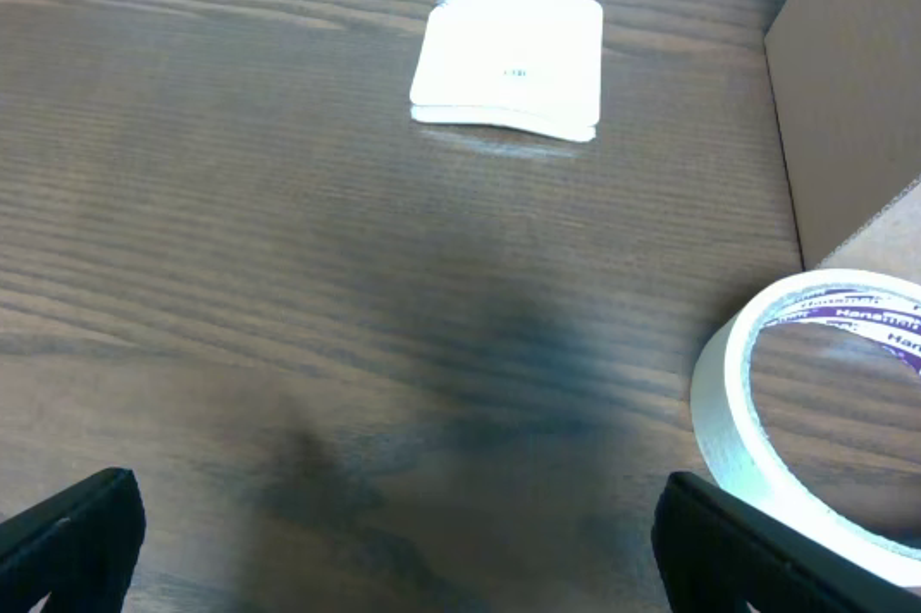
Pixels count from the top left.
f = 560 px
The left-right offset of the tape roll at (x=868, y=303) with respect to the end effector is 15.4 centimeters right.
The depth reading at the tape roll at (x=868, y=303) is 17.8 centimeters.
